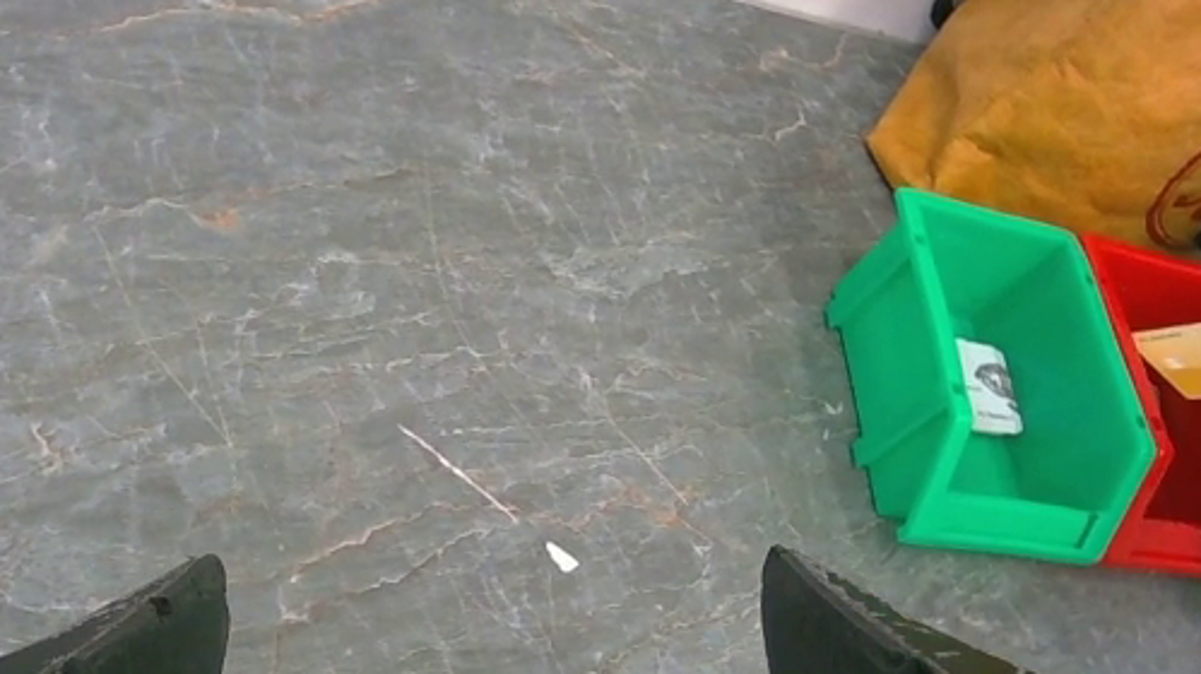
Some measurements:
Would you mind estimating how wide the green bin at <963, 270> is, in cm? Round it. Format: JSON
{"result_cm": 13}
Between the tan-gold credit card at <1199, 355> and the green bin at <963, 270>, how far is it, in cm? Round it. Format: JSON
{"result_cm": 13}
